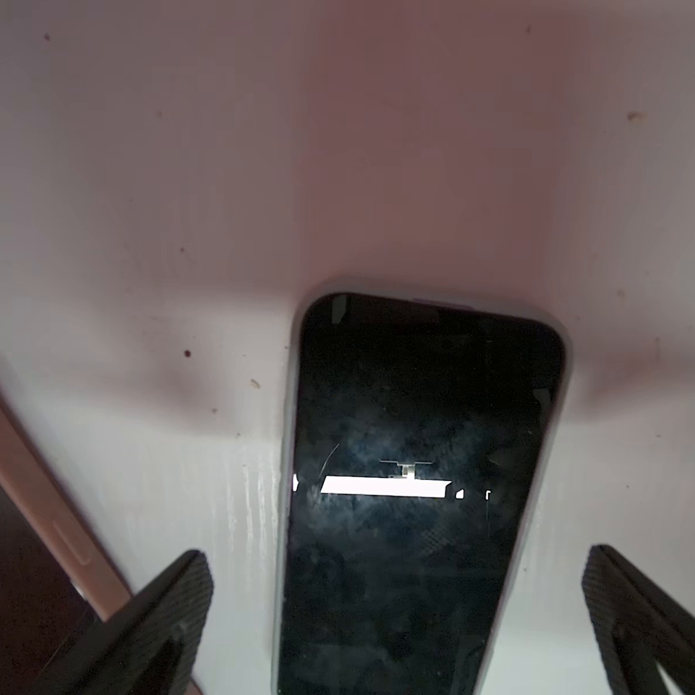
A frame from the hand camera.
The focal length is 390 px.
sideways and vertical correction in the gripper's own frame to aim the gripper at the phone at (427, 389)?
Shift 8 millimetres to the right and 26 millimetres up.
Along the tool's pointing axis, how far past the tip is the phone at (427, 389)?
The phone at (427, 389) is 34 millimetres ahead.
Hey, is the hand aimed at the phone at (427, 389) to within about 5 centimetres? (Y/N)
Y
